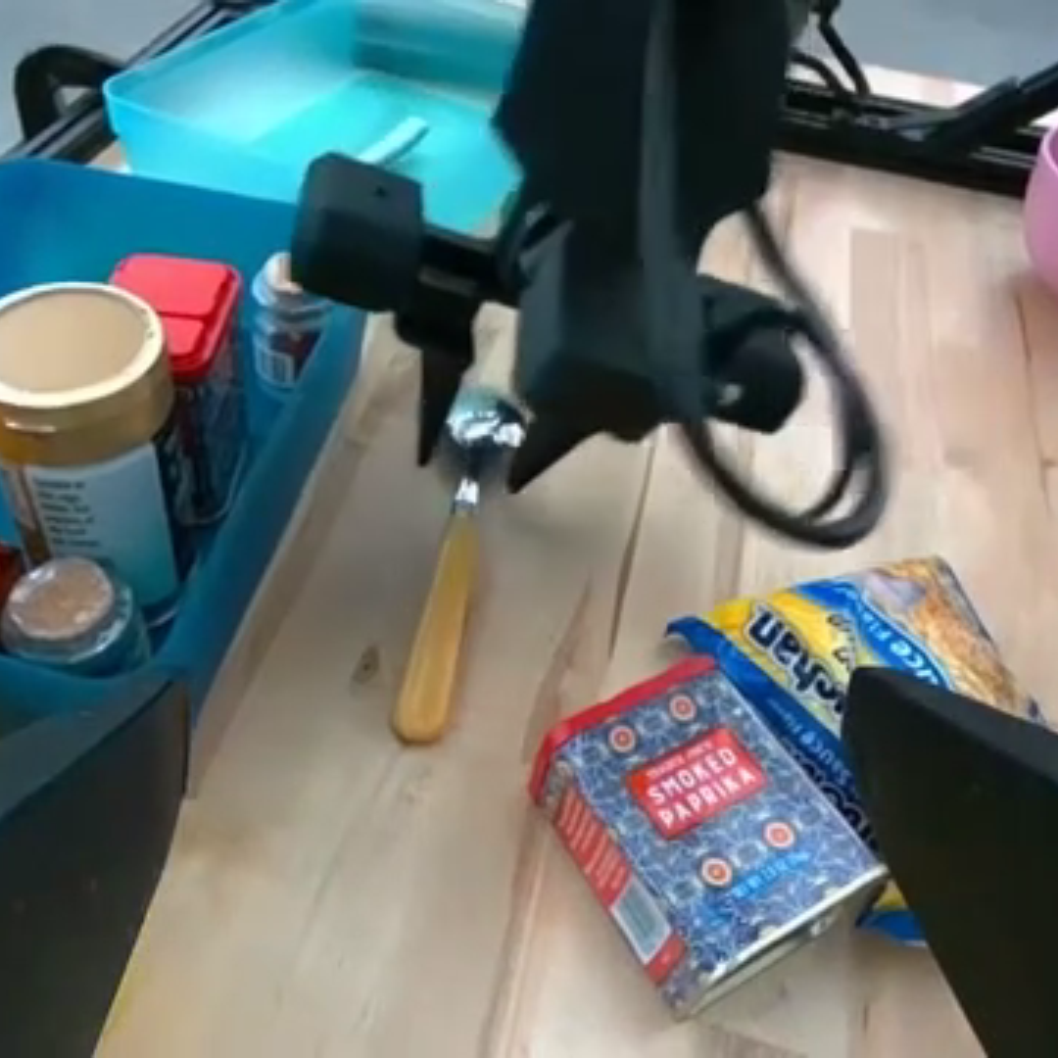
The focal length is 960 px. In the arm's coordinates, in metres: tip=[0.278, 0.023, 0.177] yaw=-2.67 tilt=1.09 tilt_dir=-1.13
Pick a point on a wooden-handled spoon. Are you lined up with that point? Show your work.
Wooden-handled spoon: at (439, 603)
Where the gripper would land if it went straight down: below the picture
Offset right in the picture ~ 0.001 m
Offset up in the picture ~ 0.165 m
Picture right, in the arm's axes = (cos(yaw), sin(yaw)) = (cos(-2.67), sin(-2.67)) = (-0.891, -0.454)
Picture up, in the arm's axes = (-sin(yaw), cos(yaw)) = (0.454, -0.891)
Move = offset right * picture right + offset up * picture up = 0.001 * (-0.891, -0.454) + 0.165 * (0.454, -0.891) = (0.074, -0.147) m
Goal = tip + move = (0.278, 0.023) + (0.074, -0.147) = (0.352, -0.124) m
Distance to move = sqrt(0.074**2 + (-0.147)**2) = 0.165 m
Lined up (within 0.02 m)? 0.165 >= 0.02, so no
